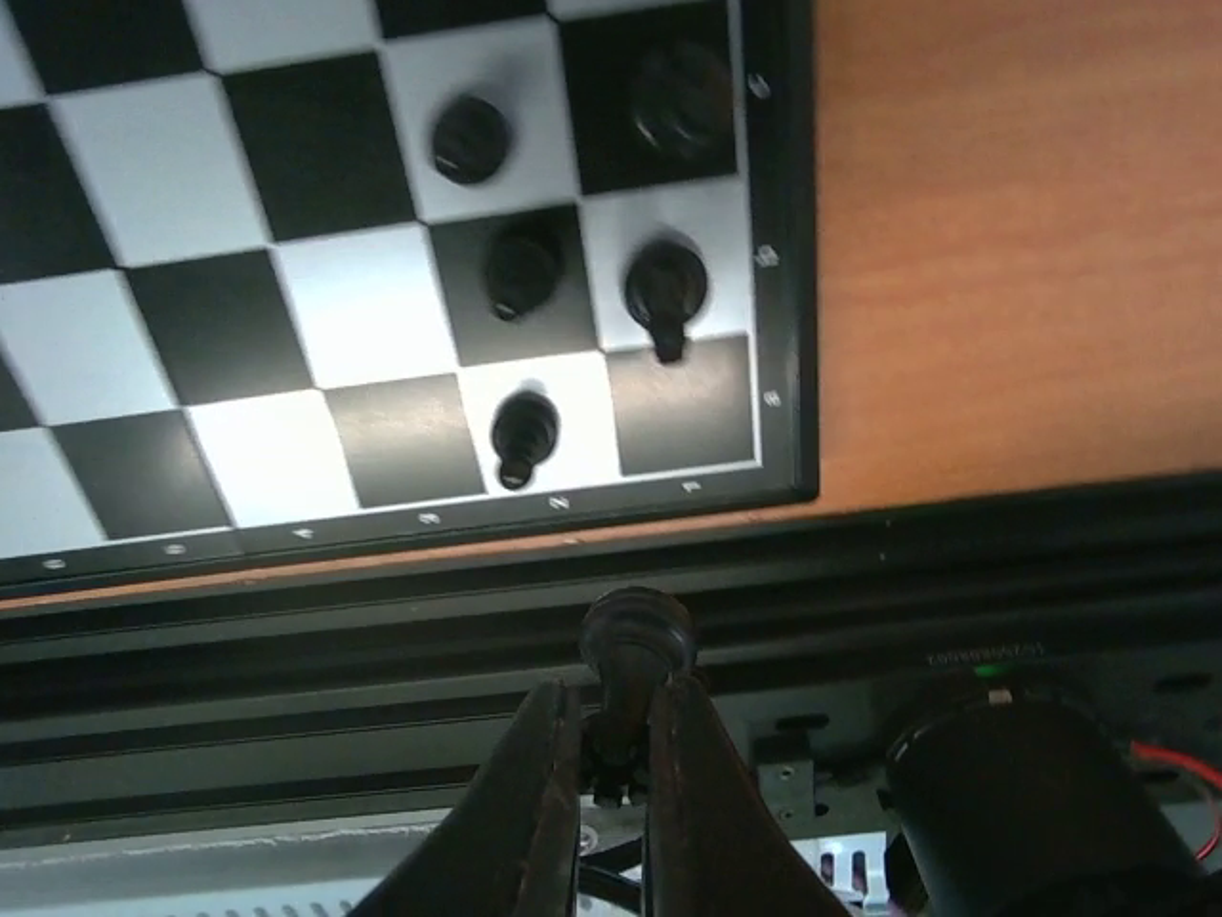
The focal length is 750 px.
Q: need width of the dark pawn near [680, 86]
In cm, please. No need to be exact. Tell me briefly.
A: Somewhere near 2 centimeters.
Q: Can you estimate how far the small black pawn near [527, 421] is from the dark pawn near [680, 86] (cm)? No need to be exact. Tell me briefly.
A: About 7 centimeters.
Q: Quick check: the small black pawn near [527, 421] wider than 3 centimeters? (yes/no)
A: no
